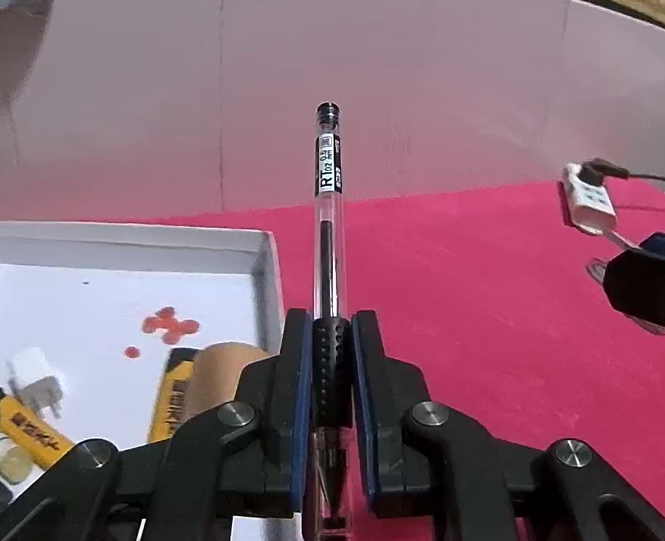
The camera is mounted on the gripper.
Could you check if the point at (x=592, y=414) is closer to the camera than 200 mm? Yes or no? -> No
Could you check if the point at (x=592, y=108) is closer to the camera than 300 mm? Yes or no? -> No
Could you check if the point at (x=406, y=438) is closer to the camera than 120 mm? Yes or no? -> Yes
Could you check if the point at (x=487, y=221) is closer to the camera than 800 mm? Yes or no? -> Yes
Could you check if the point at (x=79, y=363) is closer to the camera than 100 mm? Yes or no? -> No
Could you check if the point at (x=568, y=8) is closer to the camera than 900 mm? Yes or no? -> Yes
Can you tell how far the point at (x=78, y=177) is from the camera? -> About 380 mm
